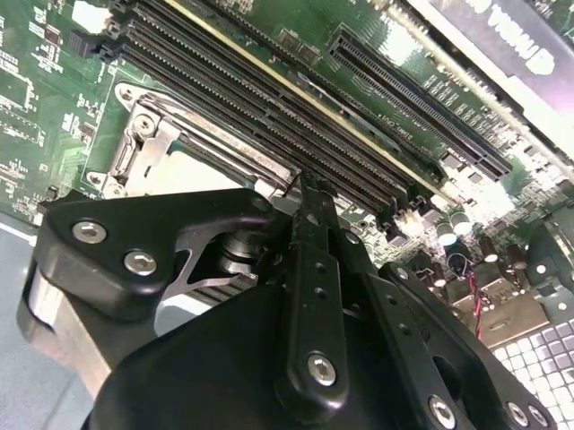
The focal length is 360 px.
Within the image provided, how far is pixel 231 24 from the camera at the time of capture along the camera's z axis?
127 millimetres

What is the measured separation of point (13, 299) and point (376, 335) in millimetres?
197

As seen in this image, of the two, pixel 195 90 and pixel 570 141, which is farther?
pixel 195 90

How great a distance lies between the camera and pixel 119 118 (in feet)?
0.520

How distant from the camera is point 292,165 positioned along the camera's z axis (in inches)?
6.43

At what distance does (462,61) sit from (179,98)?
0.375ft

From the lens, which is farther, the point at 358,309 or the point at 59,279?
the point at 358,309

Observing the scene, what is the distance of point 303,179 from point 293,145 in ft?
0.056

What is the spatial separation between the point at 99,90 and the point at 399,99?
0.405 feet

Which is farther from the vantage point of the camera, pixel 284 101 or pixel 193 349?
pixel 284 101

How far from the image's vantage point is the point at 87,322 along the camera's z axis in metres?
0.065

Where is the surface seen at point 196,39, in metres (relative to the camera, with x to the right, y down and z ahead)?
(-0.032, -0.064, 0.130)

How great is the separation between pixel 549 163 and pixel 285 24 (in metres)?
0.124

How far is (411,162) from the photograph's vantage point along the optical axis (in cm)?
15.2

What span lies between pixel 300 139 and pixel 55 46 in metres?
0.105

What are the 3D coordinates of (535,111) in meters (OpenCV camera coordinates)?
(0.048, -0.020, 0.067)

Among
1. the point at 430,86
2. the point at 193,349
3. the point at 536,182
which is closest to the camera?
the point at 193,349

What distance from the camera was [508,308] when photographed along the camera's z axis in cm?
18.2

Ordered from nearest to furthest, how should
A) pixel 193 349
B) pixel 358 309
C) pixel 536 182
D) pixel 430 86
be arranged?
pixel 193 349 < pixel 358 309 < pixel 430 86 < pixel 536 182

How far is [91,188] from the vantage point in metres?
0.187

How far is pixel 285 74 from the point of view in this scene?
13.5cm

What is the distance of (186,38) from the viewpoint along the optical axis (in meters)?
0.130

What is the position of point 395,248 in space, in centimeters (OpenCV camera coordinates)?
(5.9, 1.9, 19.1)
